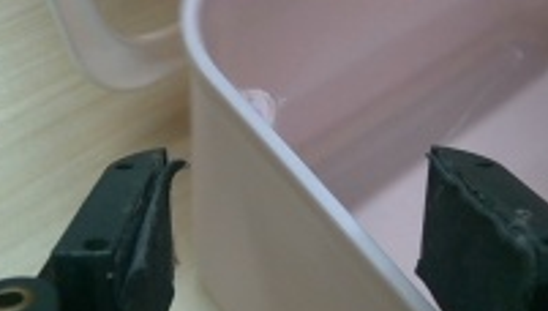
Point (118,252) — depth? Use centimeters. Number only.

7.1

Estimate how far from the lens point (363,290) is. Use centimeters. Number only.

10.5

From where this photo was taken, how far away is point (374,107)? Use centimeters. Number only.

24.8

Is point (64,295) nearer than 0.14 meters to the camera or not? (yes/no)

yes

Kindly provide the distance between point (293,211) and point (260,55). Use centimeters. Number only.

6.6

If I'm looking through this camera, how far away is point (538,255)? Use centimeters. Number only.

7.0

